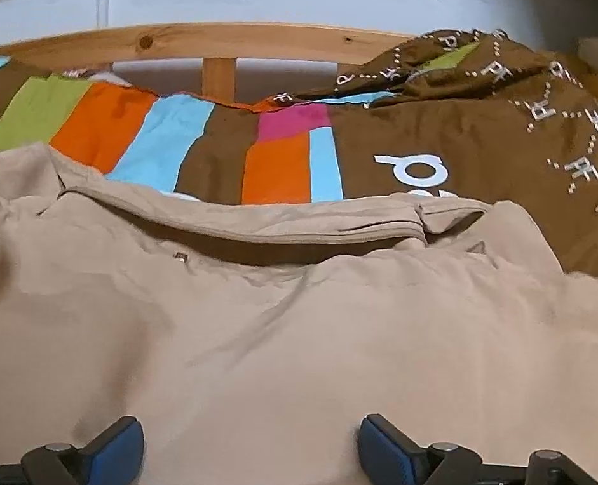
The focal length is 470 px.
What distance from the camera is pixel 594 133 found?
0.408m

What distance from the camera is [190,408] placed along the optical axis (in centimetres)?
13.4

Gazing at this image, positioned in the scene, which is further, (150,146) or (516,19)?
(516,19)

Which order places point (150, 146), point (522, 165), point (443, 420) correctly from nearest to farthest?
point (443, 420) → point (522, 165) → point (150, 146)

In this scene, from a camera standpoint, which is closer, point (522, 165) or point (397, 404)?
point (397, 404)

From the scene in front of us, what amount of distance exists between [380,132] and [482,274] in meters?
0.349

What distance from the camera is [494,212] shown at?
294 millimetres

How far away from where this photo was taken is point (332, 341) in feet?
0.532

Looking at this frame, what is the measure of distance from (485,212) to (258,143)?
287mm

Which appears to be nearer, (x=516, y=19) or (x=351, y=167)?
(x=351, y=167)

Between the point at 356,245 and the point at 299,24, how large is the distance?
0.482 m

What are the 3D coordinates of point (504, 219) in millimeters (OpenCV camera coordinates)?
(132, -18, 286)

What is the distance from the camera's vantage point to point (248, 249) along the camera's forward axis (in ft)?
0.900

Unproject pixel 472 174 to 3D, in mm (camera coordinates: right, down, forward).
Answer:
(168, -70, 437)

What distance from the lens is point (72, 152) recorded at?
500 mm

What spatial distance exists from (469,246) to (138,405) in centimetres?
21.4

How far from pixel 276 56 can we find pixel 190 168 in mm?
271

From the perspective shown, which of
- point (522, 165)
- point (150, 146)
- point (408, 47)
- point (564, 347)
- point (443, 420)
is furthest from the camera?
point (408, 47)

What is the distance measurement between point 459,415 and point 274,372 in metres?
0.062

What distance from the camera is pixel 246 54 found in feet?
2.095

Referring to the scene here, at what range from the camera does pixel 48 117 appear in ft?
1.669

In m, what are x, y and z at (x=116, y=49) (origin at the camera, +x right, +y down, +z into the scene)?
(-0.259, -0.295, 0.628)

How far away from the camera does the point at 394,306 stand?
180 millimetres
